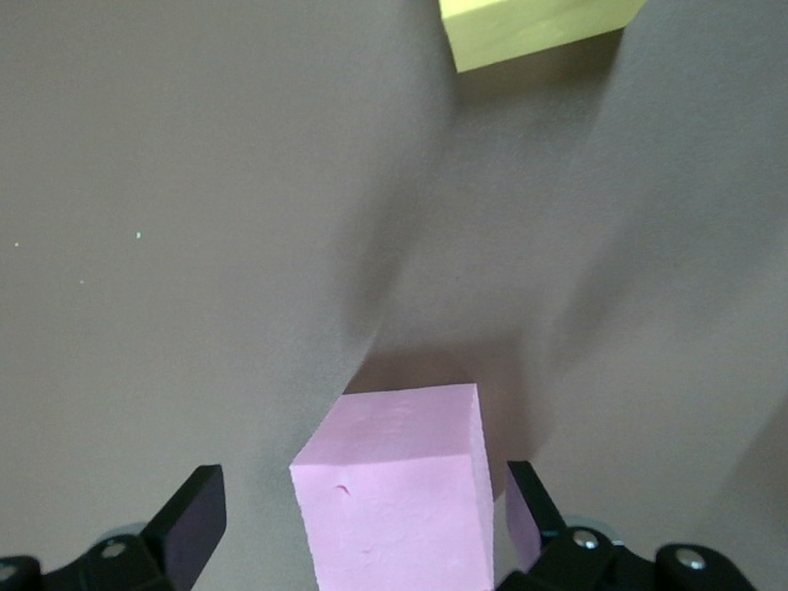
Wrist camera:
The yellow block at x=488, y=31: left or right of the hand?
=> Right
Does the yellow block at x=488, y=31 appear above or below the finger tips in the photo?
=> Above
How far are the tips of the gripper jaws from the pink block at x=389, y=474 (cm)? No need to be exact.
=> 1 cm
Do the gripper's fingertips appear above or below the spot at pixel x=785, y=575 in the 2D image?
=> Above
